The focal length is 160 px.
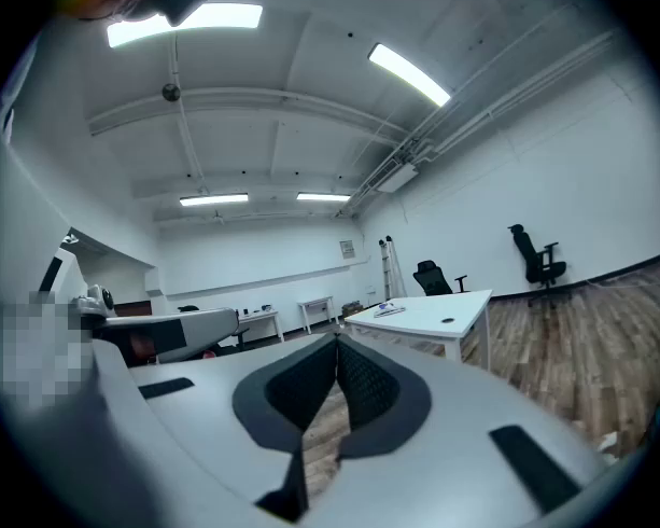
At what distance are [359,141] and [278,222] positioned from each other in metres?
2.75

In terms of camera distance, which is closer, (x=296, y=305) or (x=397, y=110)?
(x=397, y=110)

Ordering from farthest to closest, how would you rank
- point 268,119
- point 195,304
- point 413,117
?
point 195,304 → point 413,117 → point 268,119

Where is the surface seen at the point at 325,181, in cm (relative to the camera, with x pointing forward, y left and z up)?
(340.2, 10.6, 184.9)

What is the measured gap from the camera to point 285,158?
262.7cm

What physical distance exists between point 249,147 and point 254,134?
0.26 metres

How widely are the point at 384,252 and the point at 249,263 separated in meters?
3.44

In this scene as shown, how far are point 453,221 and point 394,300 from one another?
2.30 m

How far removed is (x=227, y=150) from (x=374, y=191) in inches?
134.96

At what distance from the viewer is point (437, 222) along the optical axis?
9.241 ft

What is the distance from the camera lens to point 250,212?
352.8 centimetres

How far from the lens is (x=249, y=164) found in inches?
97.87

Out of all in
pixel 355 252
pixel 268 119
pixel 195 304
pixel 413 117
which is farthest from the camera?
pixel 355 252

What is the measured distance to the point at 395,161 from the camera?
250.9 cm

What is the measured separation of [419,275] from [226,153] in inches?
147.31

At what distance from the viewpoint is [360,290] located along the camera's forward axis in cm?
471.1

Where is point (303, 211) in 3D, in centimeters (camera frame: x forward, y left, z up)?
(403.3, 69.7, 133.9)

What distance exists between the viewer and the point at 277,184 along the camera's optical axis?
2948 mm

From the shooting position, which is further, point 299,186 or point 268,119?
point 299,186

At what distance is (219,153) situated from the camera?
2038 millimetres

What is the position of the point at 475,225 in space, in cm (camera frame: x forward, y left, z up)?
(216.7, -249.0, 63.9)

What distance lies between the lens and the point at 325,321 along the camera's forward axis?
13.828 ft

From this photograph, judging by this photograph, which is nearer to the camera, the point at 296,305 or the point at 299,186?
the point at 299,186
